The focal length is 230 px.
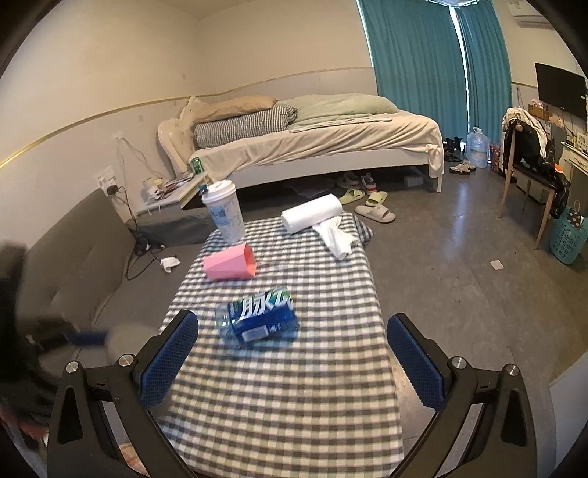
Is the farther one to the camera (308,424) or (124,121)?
(124,121)

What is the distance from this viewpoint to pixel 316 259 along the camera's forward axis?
1.466 ft

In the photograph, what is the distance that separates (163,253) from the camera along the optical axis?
0.990m

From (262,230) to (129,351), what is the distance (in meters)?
0.614

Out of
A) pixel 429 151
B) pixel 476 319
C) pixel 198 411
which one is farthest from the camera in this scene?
pixel 429 151

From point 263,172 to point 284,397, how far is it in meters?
1.549

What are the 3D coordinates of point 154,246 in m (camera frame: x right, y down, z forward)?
(-0.745, -0.003, 1.054)

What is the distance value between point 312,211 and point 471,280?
0.930m

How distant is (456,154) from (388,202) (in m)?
1.952

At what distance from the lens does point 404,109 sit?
246.2 centimetres

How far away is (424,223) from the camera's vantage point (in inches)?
50.43

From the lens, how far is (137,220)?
3.408 feet

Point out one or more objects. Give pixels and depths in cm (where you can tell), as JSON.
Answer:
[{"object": "table", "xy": [294, 403], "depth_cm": 23.2}, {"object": "bed", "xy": [312, 147], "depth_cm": 147.2}, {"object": "tall lidded paper cup", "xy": [224, 212], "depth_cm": 50.2}, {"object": "chair", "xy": [533, 173]}, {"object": "white cloth", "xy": [336, 239], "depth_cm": 44.0}, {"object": "blue packet", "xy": [258, 317], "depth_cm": 28.5}]

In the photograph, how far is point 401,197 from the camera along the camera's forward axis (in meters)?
1.581

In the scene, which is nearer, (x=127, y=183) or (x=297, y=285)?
(x=297, y=285)

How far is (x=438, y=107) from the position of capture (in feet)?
7.692

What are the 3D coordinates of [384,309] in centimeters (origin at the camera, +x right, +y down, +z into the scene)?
(38.8, 26.3, 88.8)

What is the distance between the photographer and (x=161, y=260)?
86.6 cm
